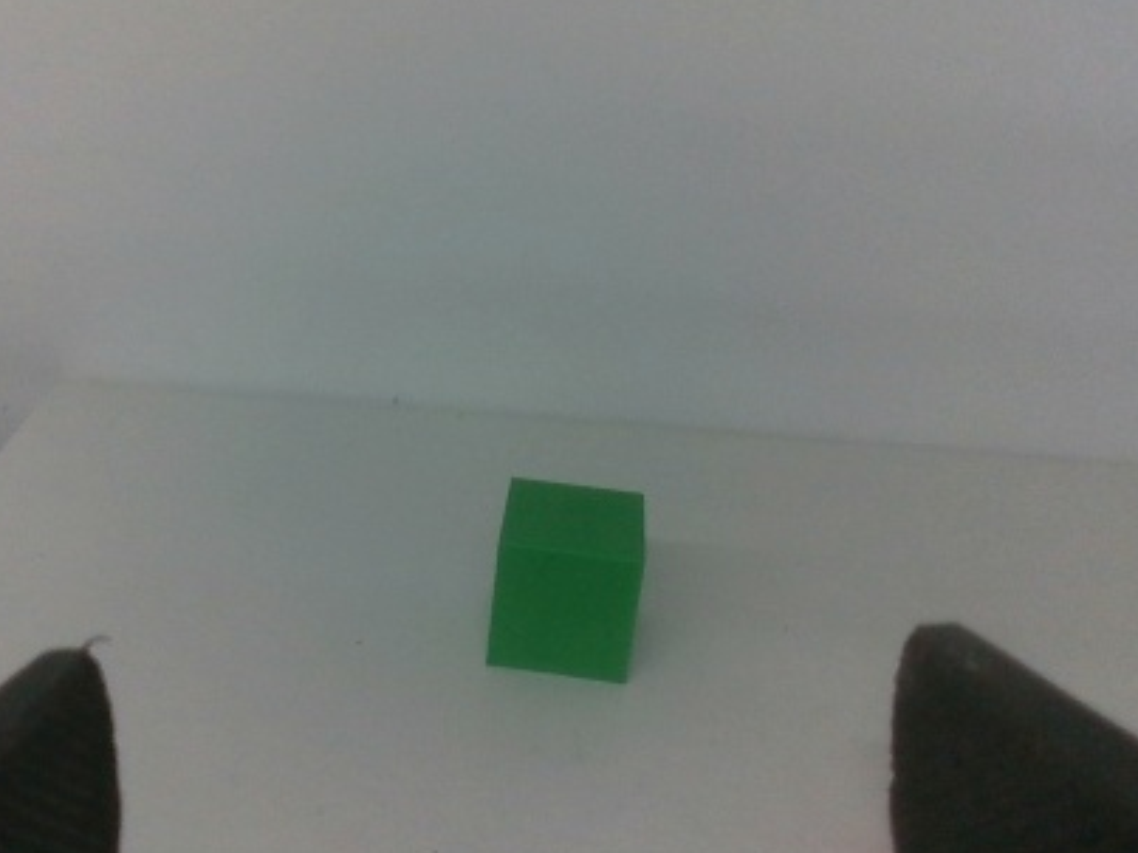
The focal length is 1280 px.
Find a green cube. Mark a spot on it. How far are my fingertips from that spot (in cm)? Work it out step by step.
Where the fingertips would meet: pixel (502, 737), depth: about 11.9 cm
Green cube: pixel (569, 540), depth: about 44.0 cm
Ahead = object depth - fingertip depth = 44.0 - 11.9 = 32.1 cm
Right of the fingertips: about 3.4 cm
Down from the fingertips: about 1.6 cm
Distance = sqrt(ahead^2 + right^2 + down^2) = sqrt(32.1^2 + 3.4^2 + 1.6^2) = 32.3 cm
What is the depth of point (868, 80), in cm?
58.5
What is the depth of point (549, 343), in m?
0.643
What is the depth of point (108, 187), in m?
0.611
